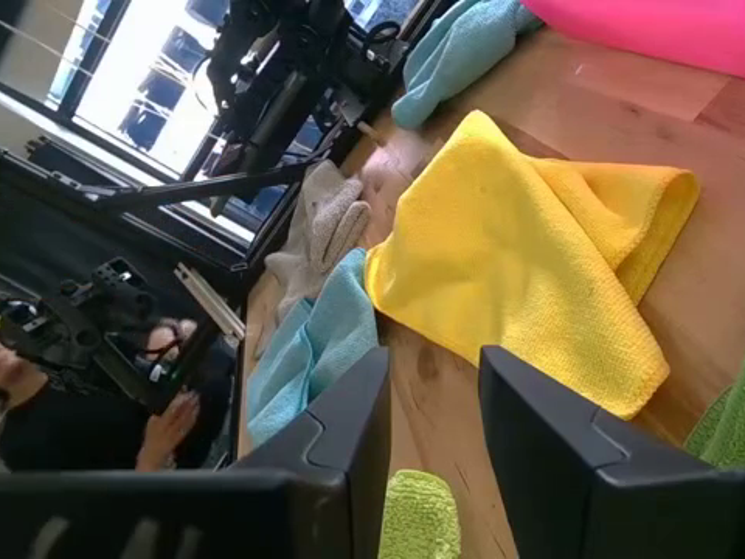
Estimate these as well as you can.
Operator: Would moving the gripper 5 cm in its pointing direction leave it still before the green cloth at x=426, y=533? (Y/N)
Robot: Y
Operator: What is the Euclidean distance from the gripper fingertips to the yellow towel at x=516, y=261, in cm?
Robot: 18.7
Operator: how much up/down does the arm need to go, in the tool frame, to face the green cloth at x=426, y=533 straight on
Give it in cm.
Robot: down by 14.5
